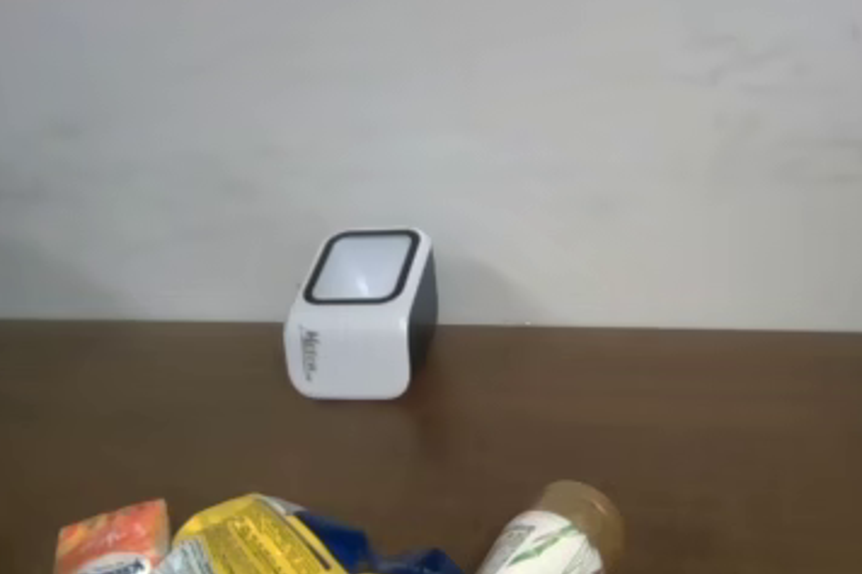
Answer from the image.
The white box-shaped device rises 3.4 in from the table.
